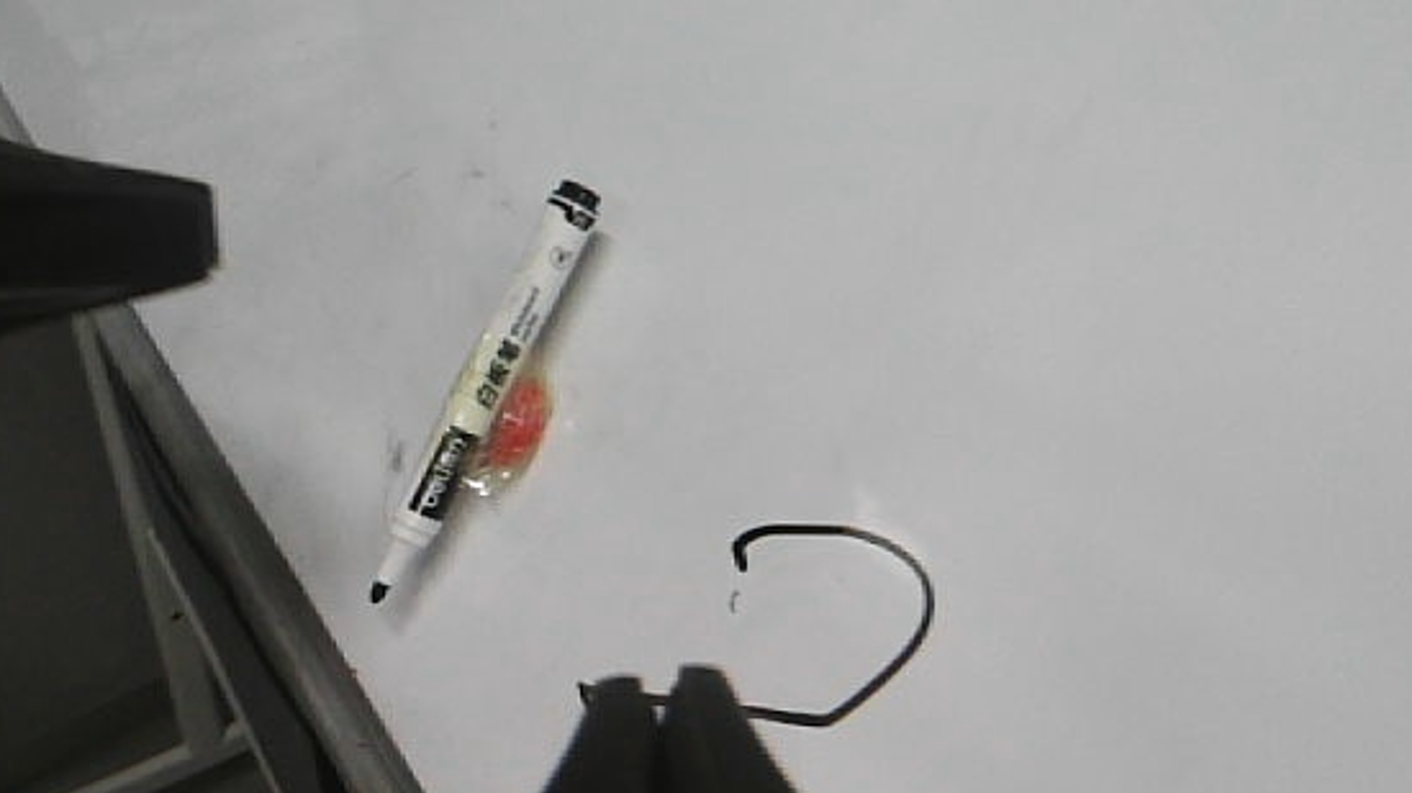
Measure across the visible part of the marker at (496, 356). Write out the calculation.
True span: about 13.7 cm
Edges: (372, 598), (584, 187)
Apparent span = sqrt((584 - 372)^2 + (598 - 187)^2) = 462 px
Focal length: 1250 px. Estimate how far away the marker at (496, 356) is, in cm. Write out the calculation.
Distance = focal length * true span / apparent span = 1250 * 13.7 / 462 = 37.1 cm
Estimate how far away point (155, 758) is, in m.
1.34
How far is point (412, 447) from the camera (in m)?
0.42
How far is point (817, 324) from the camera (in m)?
0.33
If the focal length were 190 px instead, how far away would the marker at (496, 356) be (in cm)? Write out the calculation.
Distance = focal length * true span / apparent span = 190 * 13.7 / 462 = 5.6 cm
